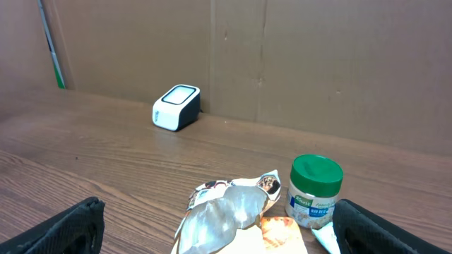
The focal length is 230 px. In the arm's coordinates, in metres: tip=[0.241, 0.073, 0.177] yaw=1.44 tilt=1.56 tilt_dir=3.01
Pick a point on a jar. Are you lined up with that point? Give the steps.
Jar: at (316, 173)
Going straight down, the gripper lands: below the image
Offset right in the image ≈ 0.122 m
Offset up in the image ≈ 0.174 m
Image right, in the arm's axes = (cos(yaw), sin(yaw)) = (cos(1.44), sin(1.44)) = (0.130, 0.991)
Image up, in the arm's axes = (-sin(yaw), cos(yaw)) = (-0.991, 0.130)
Move = offset right · image right + offset up · image up = 0.122 · (0.130, 0.991) + 0.174 · (-0.991, 0.130) = (-0.157, 0.144) m
Goal = tip + move = (0.241, 0.073) + (-0.157, 0.144) = (0.084, 0.217) m
Length of the move = √((-0.157)² + 0.144²) = 0.213 m
Lined up (within 0.02 m)? 0.213 ≥ 0.02, so no
